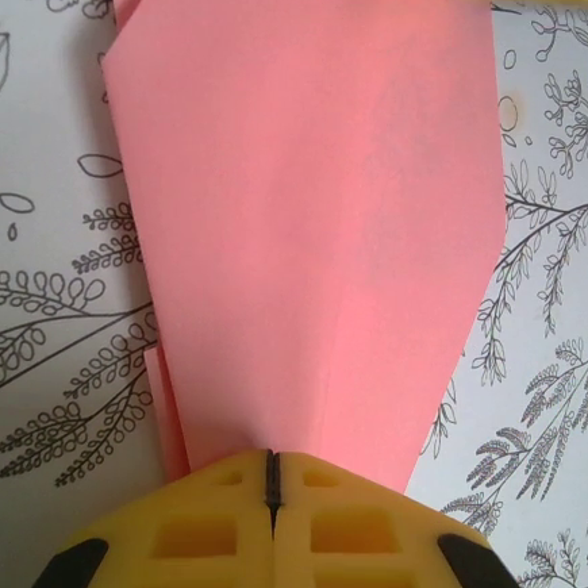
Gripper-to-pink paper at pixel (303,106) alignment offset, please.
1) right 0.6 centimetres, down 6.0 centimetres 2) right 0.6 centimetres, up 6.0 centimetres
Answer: 2
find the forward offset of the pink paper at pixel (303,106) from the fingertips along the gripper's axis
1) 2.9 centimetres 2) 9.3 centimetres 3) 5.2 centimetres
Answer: 1
